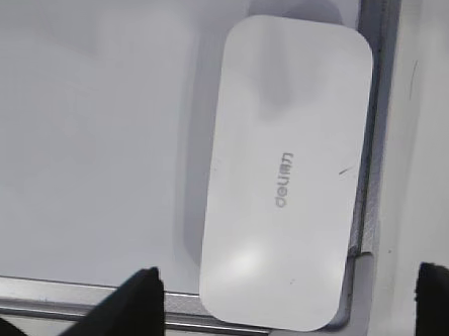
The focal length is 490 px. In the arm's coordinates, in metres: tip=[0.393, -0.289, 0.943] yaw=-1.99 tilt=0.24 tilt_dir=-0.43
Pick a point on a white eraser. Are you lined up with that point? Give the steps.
White eraser: at (285, 184)
Where the gripper would land: (283, 216)
Gap right in the image ~ 0.002 m
Gap up in the image ~ 0.014 m
Image right, in the arm's axes = (cos(yaw), sin(yaw)) = (cos(-1.99), sin(-1.99)) = (-0.407, -0.913)
Image up, in the arm's axes = (-sin(yaw), cos(yaw)) = (0.913, -0.407)
Move = gap right * image right + gap up * image up = 0.002 * (-0.407, -0.913) + 0.014 * (0.913, -0.407) = (0.012, -0.008) m
Goal = tip + move = (0.393, -0.289) + (0.012, -0.008) = (0.405, -0.297) m
Length of the move = sqrt(0.012**2 + (-0.008)**2) = 0.014 m
Lined up (within 0.02 m)? 0.014 < 0.02, so yes
